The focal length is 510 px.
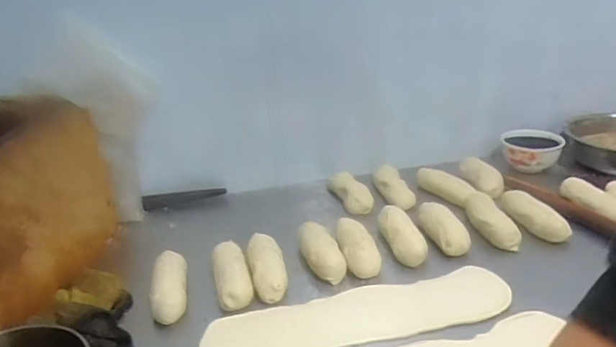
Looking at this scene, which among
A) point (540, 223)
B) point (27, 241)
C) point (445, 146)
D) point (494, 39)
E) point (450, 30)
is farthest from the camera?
point (445, 146)

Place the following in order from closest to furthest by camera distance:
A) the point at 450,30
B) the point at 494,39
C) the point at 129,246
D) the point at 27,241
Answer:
the point at 27,241, the point at 129,246, the point at 450,30, the point at 494,39

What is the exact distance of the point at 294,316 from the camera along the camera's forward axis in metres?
0.616

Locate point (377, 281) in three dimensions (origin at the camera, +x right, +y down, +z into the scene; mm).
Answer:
(93, 144, 687)

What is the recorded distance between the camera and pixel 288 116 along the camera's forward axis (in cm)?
98.7

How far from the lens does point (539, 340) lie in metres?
0.561

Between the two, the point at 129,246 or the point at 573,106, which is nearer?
the point at 129,246

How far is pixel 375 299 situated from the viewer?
646mm

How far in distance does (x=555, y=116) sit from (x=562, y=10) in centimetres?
36.1

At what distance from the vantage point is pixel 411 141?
4.284 ft

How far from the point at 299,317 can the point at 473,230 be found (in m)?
0.306

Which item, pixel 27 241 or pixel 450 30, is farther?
pixel 450 30

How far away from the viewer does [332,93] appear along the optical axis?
997 mm

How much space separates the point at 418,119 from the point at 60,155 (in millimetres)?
808

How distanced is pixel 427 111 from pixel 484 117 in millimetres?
219

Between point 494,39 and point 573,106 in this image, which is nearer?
point 494,39

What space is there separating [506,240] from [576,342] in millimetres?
435

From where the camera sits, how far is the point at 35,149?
63.8 cm

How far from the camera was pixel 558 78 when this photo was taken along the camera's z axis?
1345 mm

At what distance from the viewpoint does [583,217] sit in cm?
78.5

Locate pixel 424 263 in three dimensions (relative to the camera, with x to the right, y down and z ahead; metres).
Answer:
(0.160, 0.123, 0.709)

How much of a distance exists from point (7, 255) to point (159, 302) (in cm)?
17.4

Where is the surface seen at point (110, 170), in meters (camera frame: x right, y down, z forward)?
(-0.321, -0.005, 0.837)
